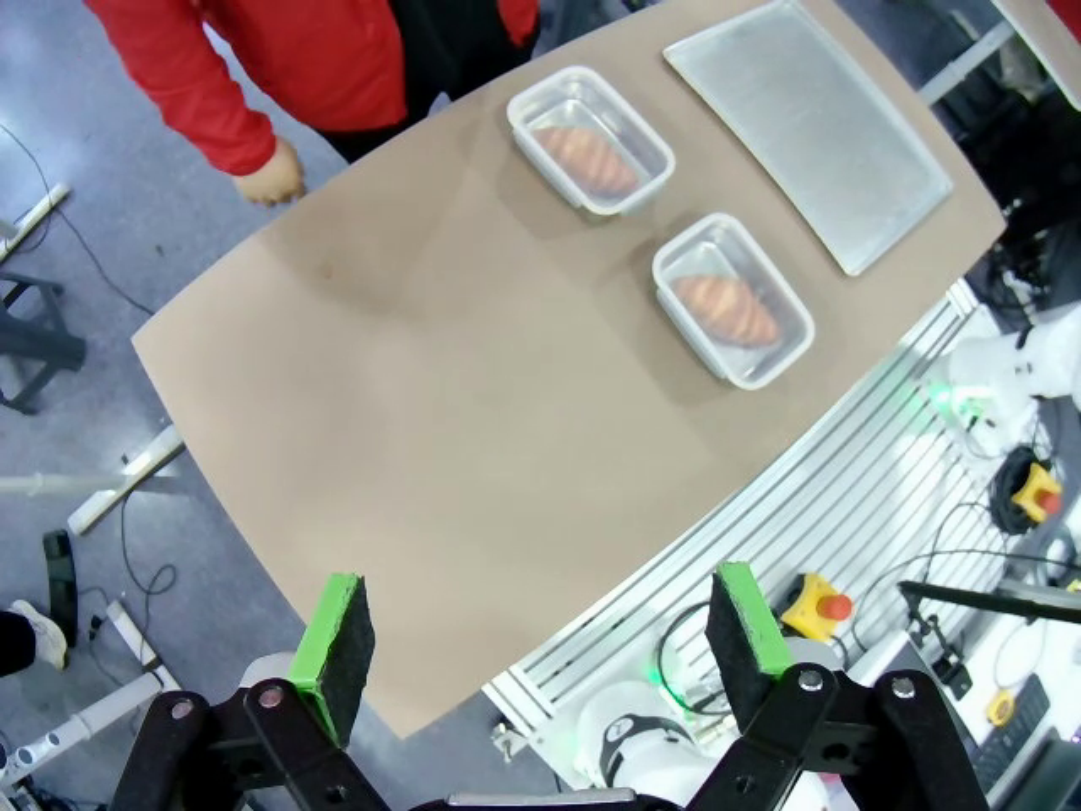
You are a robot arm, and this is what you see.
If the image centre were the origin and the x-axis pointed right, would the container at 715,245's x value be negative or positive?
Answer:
Positive.
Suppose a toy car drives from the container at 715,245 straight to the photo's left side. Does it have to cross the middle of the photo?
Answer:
Yes.
